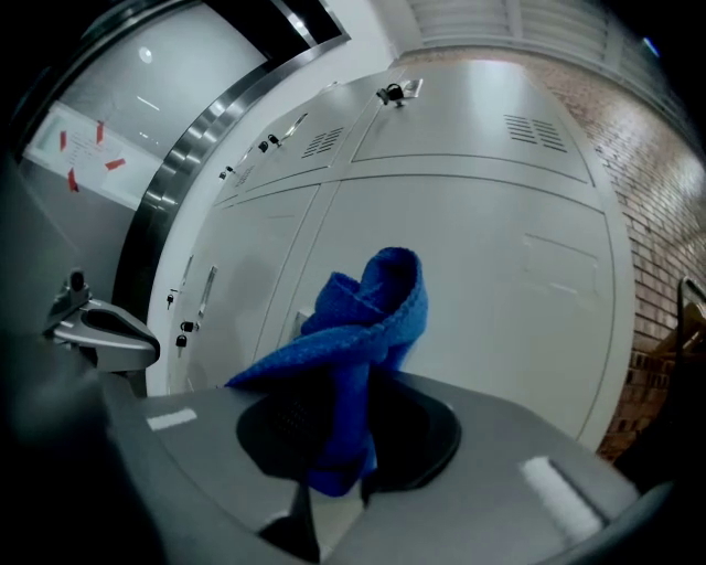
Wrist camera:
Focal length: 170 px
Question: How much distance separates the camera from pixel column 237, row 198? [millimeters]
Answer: 332 millimeters

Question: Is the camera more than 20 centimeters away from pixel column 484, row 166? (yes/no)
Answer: No

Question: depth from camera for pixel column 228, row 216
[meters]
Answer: 0.323 meters

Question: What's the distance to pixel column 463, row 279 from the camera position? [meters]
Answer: 0.097 meters

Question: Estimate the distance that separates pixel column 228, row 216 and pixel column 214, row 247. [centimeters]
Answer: 7.9 centimeters

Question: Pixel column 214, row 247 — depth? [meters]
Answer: 0.315 meters

